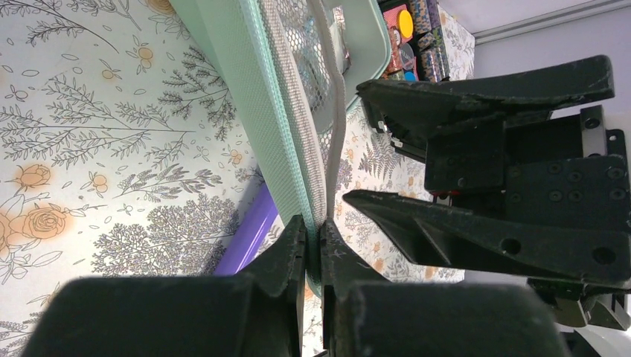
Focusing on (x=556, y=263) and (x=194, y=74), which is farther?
(x=194, y=74)

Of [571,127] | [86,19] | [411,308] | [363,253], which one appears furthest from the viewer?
[363,253]

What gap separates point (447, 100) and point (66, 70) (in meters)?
0.306

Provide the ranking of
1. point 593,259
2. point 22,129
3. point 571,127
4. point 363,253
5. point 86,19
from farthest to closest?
1. point 363,253
2. point 86,19
3. point 22,129
4. point 571,127
5. point 593,259

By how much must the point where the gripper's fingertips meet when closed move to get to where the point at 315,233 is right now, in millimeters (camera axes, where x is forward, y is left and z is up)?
(-24, -1, -2)

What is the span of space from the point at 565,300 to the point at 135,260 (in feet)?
1.241

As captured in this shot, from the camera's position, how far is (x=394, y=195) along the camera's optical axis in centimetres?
15.5

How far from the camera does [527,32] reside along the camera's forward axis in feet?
2.793

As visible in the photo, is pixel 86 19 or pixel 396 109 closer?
pixel 396 109

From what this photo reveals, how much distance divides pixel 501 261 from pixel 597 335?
229mm

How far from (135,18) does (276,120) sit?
0.940ft

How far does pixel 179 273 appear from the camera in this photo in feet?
1.136

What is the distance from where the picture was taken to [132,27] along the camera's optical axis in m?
0.305

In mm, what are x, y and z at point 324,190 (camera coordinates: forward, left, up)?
(127, -3, -3)

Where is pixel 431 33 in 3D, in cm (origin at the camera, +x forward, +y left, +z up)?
(64.3, -23.1, 30.1)

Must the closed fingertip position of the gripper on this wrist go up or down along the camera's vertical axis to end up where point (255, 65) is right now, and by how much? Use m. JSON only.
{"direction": "up", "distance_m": 0.059}

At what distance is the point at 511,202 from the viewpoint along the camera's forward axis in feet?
0.567

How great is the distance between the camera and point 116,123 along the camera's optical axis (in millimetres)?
298

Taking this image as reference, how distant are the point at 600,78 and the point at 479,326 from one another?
18.2cm

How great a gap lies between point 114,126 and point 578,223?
354 millimetres

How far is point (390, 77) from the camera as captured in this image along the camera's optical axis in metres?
0.558

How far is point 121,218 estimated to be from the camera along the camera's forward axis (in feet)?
0.999

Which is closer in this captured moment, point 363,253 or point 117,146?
point 117,146

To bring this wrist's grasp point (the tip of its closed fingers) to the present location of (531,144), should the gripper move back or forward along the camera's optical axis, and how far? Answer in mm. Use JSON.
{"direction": "forward", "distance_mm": 39}

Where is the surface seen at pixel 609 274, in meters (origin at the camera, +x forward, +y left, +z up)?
(0.129, -0.119, -0.038)

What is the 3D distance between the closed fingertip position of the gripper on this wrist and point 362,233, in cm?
44.0

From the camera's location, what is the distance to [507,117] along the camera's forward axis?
7.05 inches
